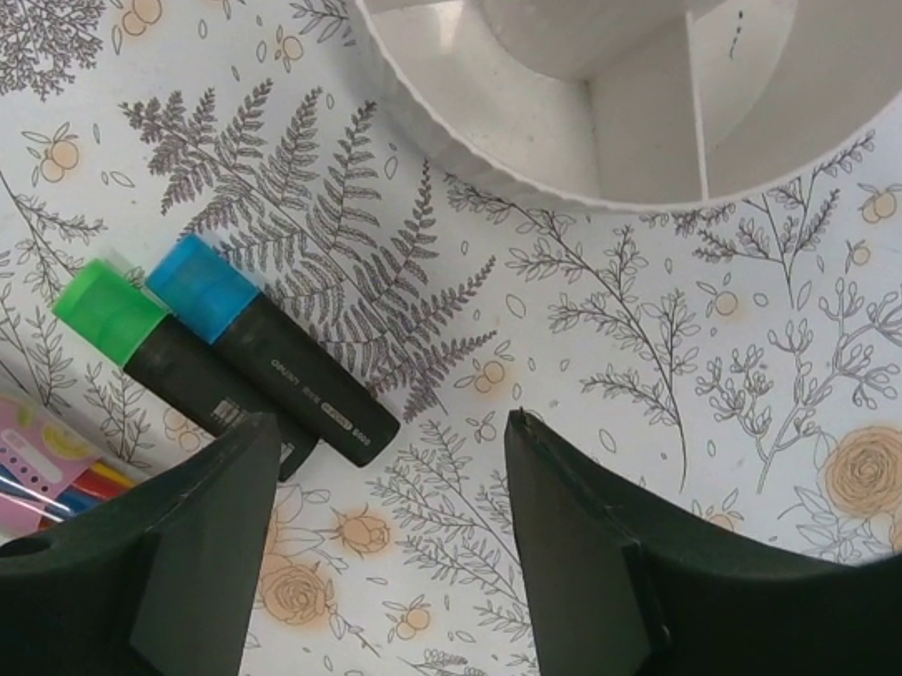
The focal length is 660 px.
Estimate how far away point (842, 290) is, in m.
0.252
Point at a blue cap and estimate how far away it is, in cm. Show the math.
Position in the image: (198, 285)
Edges: (167, 257), (235, 319)
Apparent size = sqrt((235 - 167)^2 + (319 - 257)^2) = 92 px
Physical size: about 3.2 cm
Distance = focal length * physical size / apparent size = 660 * 3.2 / 92 = 23.0 cm
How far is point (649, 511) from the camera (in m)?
0.088
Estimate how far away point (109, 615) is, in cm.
6.4
